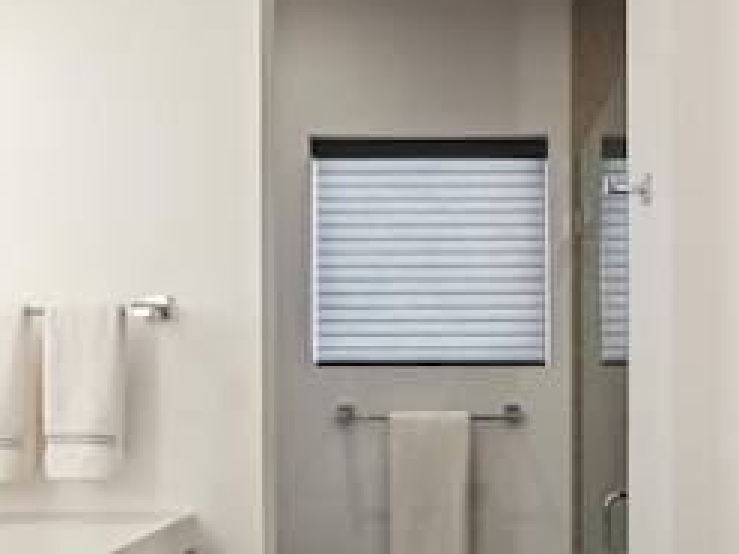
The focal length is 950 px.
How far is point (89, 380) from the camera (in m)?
1.994
